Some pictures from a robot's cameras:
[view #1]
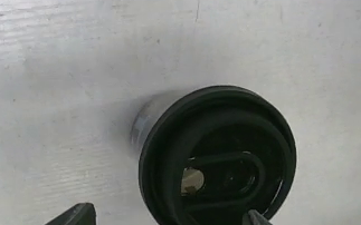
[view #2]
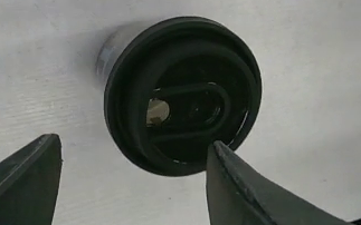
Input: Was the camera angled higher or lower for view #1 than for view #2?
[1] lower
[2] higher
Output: [2] higher
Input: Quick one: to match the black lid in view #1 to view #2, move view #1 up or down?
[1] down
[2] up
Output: [2] up
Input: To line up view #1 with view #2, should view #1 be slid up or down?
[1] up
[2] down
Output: [1] up
